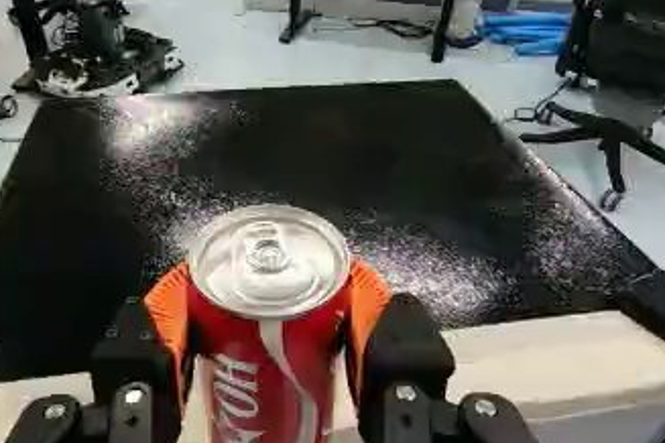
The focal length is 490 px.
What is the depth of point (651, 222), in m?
1.611
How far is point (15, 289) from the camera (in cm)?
30.4
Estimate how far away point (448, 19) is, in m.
2.675
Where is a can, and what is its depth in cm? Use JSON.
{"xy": [271, 265], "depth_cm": 16.3}
